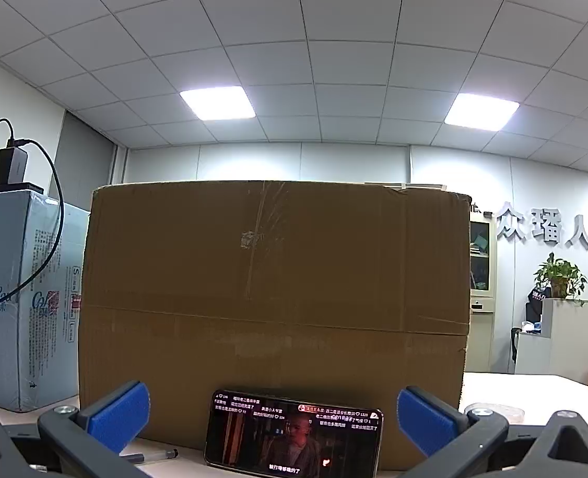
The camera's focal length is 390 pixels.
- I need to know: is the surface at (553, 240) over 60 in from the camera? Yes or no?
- yes
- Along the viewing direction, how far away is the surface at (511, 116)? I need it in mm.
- roughly 3046 mm
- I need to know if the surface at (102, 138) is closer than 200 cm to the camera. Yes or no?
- no
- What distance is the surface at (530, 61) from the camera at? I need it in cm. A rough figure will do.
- roughly 220 cm
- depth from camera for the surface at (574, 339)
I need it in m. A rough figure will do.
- roughly 2.16 m
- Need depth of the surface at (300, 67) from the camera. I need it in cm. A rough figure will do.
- roughly 281 cm
